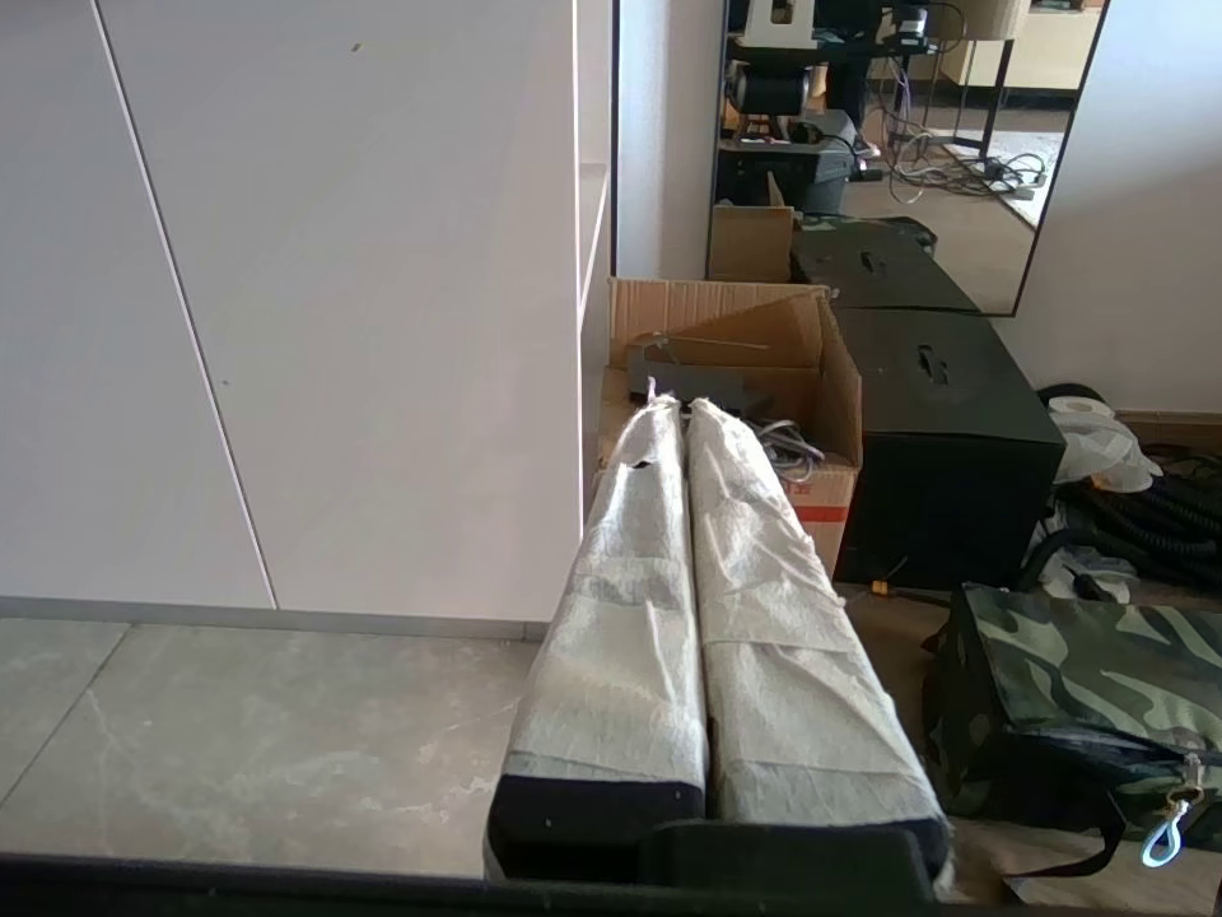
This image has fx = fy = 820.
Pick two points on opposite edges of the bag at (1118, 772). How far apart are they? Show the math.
Physical size ≈ 27.2 cm
Edges: (1103, 865), (1147, 606)
Apparent size = sqrt((1147 - 1103)^2 + (865 - 606)^2) = 263 px
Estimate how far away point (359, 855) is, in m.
0.822
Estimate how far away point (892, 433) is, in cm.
100.9
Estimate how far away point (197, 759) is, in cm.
91.6
